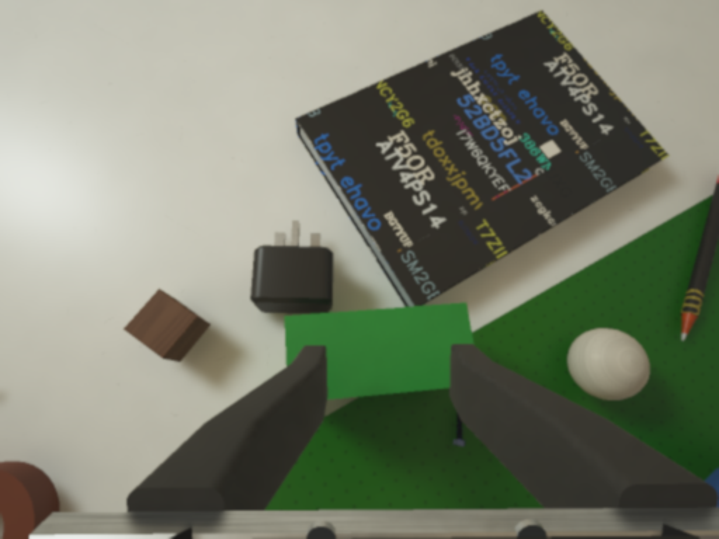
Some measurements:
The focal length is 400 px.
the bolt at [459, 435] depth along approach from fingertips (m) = 0.063
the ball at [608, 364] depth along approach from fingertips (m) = 0.055
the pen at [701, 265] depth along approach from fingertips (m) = 0.117
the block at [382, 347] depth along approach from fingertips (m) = 0.027
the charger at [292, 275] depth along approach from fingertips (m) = 0.066
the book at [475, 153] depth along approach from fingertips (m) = 0.128
